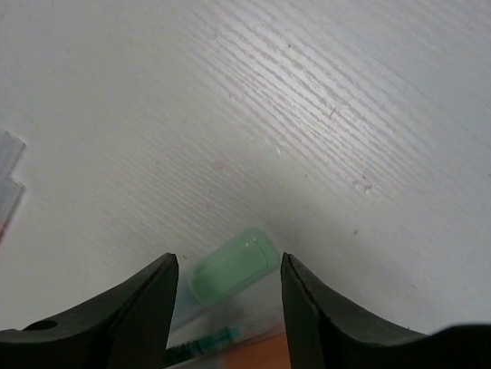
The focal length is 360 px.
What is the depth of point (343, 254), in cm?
18.2
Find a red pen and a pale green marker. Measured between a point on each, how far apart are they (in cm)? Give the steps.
Red pen: pixel (3, 194), depth ≈ 19.8 cm
Pale green marker: pixel (248, 257), depth ≈ 18.5 cm
Offset across the image ≈ 14.3 cm
Depth offset = 19.8 - 18.5 = 1.3 cm
Straight-line distance = sqrt(offset across the image^2 + depth offset^2) = sqrt(14.3^2 + 1.3^2) = 14.4 cm
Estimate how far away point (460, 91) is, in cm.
16.4
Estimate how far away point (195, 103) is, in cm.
18.1
